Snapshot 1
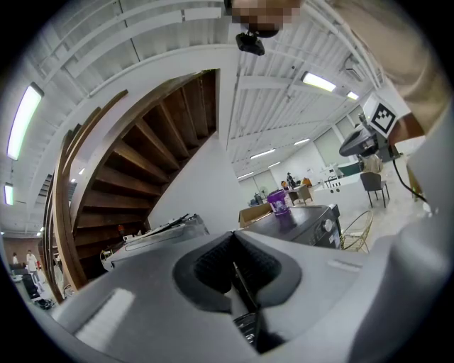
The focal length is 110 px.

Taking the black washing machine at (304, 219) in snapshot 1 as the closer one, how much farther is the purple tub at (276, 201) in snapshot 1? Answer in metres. 0.29
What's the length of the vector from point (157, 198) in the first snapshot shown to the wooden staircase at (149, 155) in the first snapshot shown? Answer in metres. 0.84
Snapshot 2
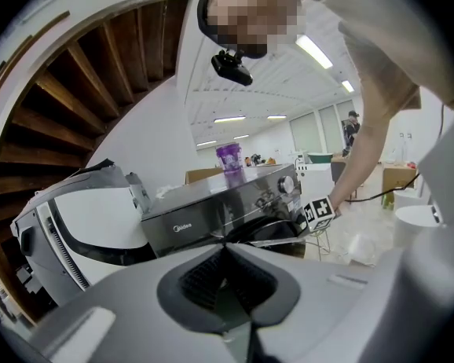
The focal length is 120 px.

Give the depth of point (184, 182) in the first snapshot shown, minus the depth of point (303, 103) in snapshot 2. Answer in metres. -2.06
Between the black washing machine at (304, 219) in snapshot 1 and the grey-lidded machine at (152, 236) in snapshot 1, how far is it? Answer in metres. 0.85
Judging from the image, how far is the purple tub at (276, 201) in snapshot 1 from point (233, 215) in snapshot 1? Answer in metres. 1.14
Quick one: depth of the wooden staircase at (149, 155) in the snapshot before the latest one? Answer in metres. 1.06
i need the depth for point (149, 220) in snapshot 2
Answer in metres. 0.25
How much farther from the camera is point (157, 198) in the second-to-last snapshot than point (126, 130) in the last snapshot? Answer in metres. 0.40
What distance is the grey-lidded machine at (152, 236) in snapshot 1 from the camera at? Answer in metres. 0.49
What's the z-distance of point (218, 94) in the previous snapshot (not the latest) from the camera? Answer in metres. 1.15
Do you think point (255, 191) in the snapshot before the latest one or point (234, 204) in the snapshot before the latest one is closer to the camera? point (234, 204) in the snapshot before the latest one
